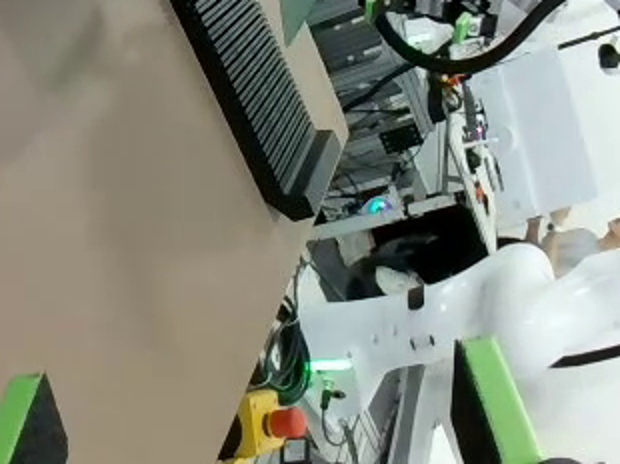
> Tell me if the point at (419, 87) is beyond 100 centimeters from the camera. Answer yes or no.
yes
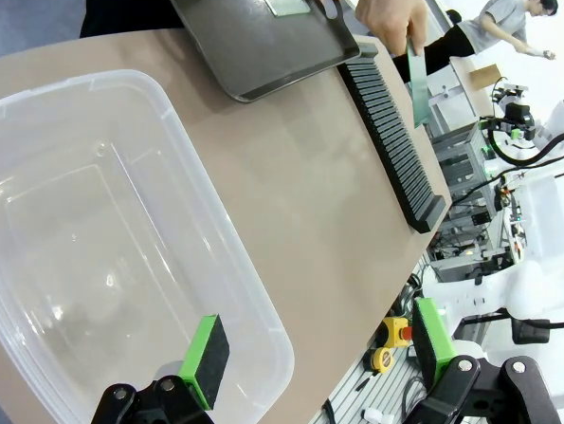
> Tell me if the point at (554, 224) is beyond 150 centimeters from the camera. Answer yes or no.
yes
